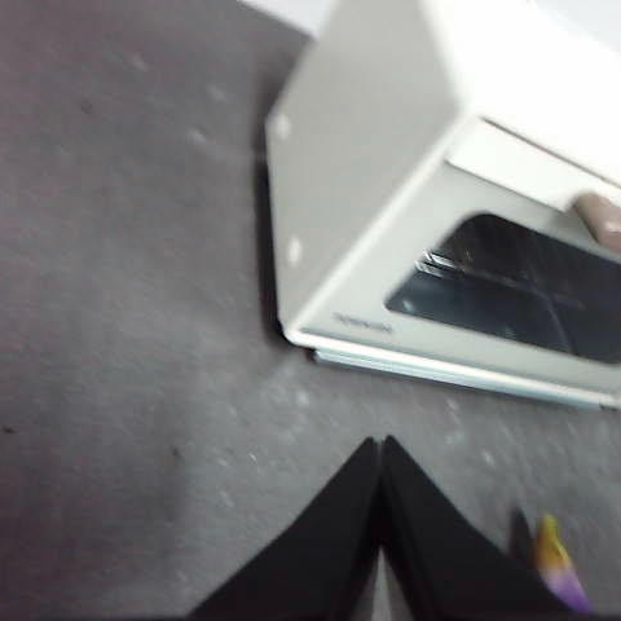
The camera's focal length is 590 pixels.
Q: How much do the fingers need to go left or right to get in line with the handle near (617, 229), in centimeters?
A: The lateral move that lines the hand up with the handle near (617, 229) is 11 cm right.
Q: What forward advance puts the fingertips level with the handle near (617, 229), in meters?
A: Along where the gripper points, the separation between its tips and the handle near (617, 229) is 0.16 m.
